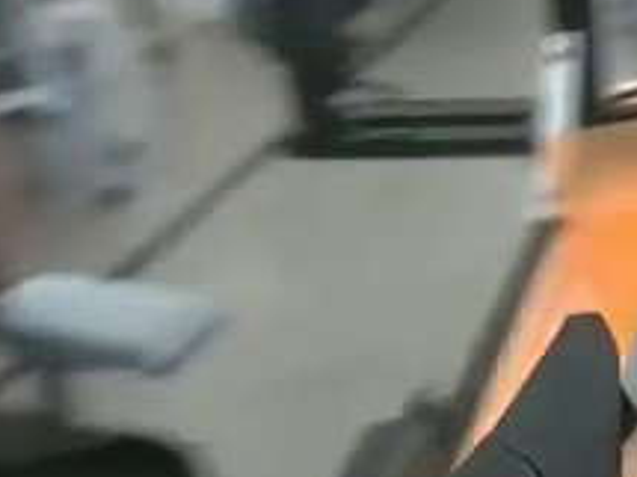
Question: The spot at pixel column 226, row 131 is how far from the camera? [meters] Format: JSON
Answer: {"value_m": 3.632}

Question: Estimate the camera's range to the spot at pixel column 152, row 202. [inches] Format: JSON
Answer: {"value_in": 125.9}

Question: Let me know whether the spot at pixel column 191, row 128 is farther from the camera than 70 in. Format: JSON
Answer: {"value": true}

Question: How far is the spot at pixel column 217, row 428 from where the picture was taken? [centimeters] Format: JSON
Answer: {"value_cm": 201.2}

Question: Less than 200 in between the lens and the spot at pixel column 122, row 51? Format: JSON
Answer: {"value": true}

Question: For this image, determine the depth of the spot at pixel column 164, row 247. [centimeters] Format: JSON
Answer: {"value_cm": 287.8}

